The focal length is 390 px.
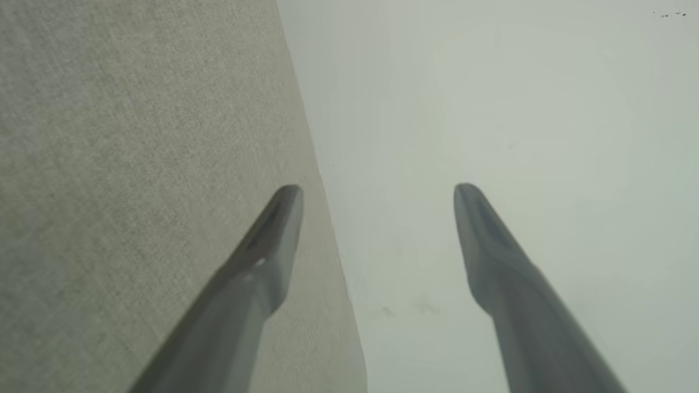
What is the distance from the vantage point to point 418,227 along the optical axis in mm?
791

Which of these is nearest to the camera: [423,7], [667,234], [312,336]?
[312,336]

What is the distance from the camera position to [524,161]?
0.667 m

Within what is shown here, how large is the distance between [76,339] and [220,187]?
108mm

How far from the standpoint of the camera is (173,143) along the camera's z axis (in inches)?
8.09

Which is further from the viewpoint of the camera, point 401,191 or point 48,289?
point 401,191

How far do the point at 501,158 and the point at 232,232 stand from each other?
1.789 feet

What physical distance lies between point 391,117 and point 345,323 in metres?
0.335

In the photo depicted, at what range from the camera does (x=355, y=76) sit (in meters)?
0.612

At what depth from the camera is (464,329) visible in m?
0.980

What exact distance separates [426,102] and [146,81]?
1.632ft

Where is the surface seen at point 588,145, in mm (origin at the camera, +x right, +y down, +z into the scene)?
(419, -89, 633)

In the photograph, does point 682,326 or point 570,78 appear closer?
point 570,78

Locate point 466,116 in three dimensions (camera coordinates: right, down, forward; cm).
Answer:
(19.5, -13.5, 62.7)

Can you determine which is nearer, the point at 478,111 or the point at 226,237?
the point at 226,237

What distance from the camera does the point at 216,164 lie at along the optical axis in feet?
0.790

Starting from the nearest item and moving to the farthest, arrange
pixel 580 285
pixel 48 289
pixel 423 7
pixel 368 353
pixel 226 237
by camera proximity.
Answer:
pixel 48 289
pixel 226 237
pixel 423 7
pixel 580 285
pixel 368 353

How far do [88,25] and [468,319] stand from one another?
0.961 meters

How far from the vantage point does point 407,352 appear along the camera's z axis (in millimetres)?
1065

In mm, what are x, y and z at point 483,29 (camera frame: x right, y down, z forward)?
(197, -249, 539)

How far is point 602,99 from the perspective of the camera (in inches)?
22.81

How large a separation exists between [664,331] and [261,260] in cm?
120.4

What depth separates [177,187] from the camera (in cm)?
20.8
